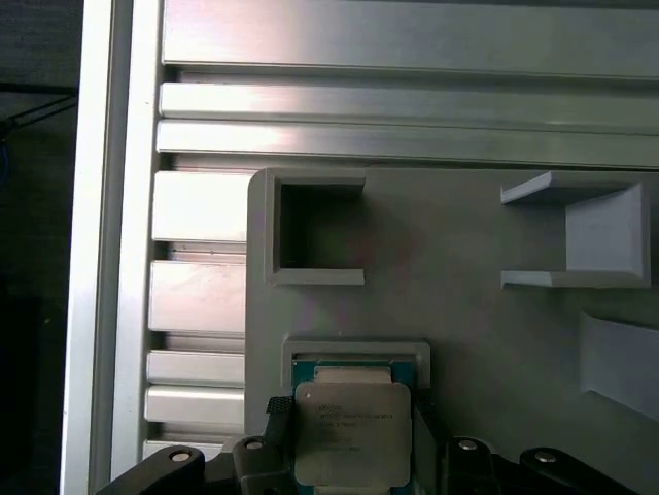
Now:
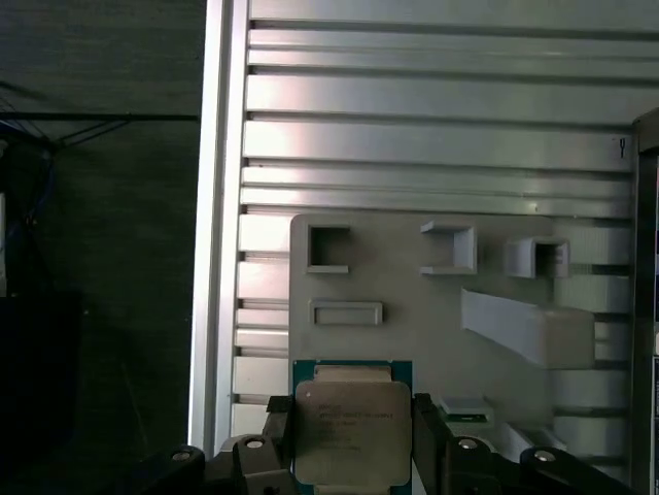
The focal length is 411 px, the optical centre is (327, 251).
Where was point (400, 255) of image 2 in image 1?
[461, 248]
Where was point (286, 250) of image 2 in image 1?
[243, 238]
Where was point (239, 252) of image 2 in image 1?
[154, 242]
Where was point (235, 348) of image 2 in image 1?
[146, 423]
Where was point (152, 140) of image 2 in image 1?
hidden
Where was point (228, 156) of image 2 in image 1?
[133, 63]
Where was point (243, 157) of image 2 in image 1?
[162, 64]
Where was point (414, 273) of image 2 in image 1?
[490, 284]
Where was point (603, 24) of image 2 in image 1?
out of view
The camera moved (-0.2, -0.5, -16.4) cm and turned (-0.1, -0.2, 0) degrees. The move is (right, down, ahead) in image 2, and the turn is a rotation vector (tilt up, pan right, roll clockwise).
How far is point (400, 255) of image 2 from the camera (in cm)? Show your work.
Match in image 1: (461, 248)
Lens distortion: small
Corrected for the turn = (461, 248) rotated by (0.1, 0.2, 0) degrees = (463, 247)
Shift in x = 463 − 400 = 63 px
Pixels from centre = 463 − 327 = 136 px
Depth = (focal length × move right − pixels from centre × move ahead) / shift = (411 × (-0.2) − 136 × (-16.4)) / 63 = (-82.2 − (-2230.4)) / 63 = 2148.2 / 63 = 34.1 cm
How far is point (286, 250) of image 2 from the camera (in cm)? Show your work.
Match in image 1: (243, 238)
Lens distortion: small
Corrected for the turn = (243, 238) rotated by (0.1, 0.2, 0) degrees = (244, 237)
Shift in x = 244 − 286 = -42 px
Pixels from centre = 244 − 327 = -83 px
Depth = (focal length × move right − pixels from centre × move ahead) / shift = (411 × (-0.2) − (-83) × (-16.4)) / (-42) = (-82.2 − 1361.2) / (-42) = -1443.4 / (-42) = 34.4 cm
